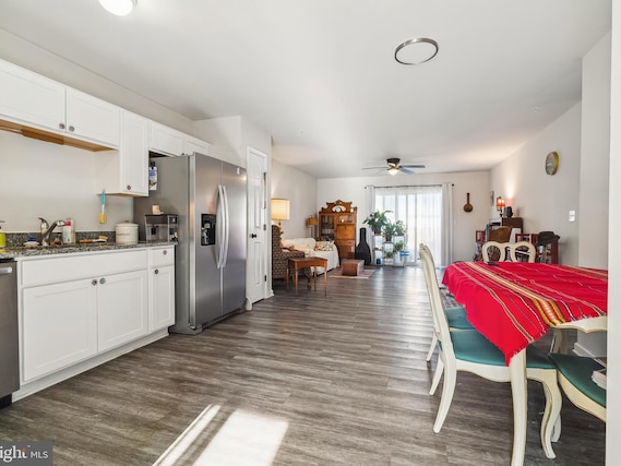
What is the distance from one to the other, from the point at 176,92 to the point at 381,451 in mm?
3654

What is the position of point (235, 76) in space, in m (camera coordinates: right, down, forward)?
(-0.73, -1.52, 2.94)

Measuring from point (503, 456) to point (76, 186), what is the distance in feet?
12.1

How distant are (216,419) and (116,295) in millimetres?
1389

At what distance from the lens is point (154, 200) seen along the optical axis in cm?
319

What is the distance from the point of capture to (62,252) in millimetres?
2111

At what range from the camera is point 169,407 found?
183 cm

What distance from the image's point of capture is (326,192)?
9211 mm

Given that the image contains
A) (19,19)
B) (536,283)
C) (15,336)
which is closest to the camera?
(536,283)

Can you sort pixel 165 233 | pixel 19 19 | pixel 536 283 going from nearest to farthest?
pixel 536 283 < pixel 19 19 < pixel 165 233

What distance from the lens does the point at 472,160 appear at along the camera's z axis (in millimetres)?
6393

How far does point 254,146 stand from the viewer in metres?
4.30

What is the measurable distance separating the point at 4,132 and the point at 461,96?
4176 millimetres

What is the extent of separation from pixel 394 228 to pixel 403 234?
0.32 meters

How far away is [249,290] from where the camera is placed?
408 centimetres

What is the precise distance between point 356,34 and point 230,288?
2873mm

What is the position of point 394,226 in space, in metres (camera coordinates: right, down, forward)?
(2.33, -0.18, 8.02)

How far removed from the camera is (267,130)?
4.55 meters

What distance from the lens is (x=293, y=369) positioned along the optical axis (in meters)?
2.29

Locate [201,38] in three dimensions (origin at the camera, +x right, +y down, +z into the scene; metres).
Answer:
(-0.84, -1.51, 2.36)

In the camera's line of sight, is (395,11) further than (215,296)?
No

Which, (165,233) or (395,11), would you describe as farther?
(165,233)

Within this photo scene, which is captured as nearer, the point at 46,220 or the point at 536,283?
the point at 536,283
